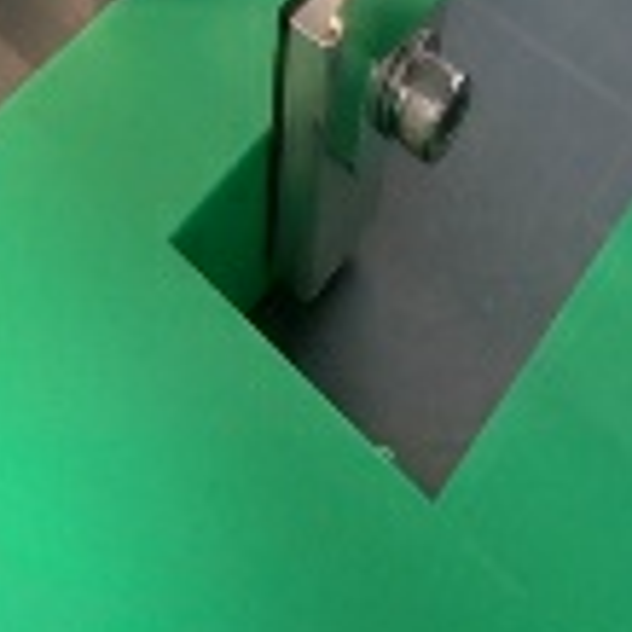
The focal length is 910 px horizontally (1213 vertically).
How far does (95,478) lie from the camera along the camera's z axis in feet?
0.326

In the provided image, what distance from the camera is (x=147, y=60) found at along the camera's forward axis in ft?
0.420

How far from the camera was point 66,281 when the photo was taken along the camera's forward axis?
11.0 centimetres

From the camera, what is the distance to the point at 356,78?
0.377 feet

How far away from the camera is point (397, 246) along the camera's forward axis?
0.514 ft

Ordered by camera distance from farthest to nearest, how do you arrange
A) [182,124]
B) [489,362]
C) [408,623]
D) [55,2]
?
[55,2] > [489,362] > [182,124] > [408,623]

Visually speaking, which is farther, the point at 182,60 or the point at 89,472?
the point at 182,60

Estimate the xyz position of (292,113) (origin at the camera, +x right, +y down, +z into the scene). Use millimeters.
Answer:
(-3, -20, 120)

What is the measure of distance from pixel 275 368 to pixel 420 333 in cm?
4.7

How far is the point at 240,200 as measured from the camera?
12.7 cm

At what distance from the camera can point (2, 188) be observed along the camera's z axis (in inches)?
4.54

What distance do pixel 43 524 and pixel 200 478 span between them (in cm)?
1.8

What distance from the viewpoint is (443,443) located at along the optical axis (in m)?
0.141

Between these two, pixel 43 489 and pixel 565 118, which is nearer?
pixel 43 489

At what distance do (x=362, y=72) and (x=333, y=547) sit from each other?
4.4 cm

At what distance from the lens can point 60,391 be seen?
104 mm

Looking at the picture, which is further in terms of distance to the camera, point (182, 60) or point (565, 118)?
point (565, 118)

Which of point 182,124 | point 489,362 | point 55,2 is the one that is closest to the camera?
point 182,124

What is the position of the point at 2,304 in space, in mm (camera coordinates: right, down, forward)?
(-39, -1, 108)

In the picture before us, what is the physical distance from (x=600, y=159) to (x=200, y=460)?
0.099m

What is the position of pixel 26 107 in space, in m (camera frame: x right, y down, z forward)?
(-0.040, -0.022, 0.122)

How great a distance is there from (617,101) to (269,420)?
0.333ft
